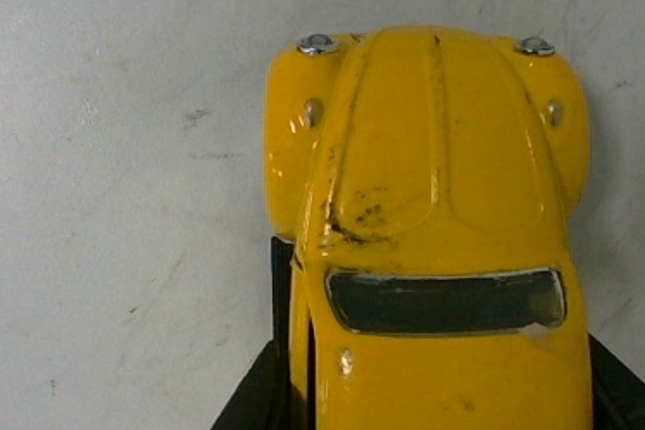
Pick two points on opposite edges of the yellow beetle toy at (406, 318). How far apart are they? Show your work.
Physical size ≈ 3.5 cm
Edge pixels: (290, 320), (585, 317)
Size in the image = √((585 - 290)² + (320 - 317)²) = 295 px
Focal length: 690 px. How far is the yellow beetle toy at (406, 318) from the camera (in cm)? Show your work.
Distance from the camera = focal length · physical size / size in the image = 690 · 3.5 / 295 = 8.2 cm
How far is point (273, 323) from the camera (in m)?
0.10
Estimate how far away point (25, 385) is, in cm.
11.1
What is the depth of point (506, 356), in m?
0.08
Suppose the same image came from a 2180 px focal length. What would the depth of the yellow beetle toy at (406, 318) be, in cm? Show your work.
Distance from the camera = focal length · physical size / size in the image = 2180 · 3.5 / 295 = 25.9 cm
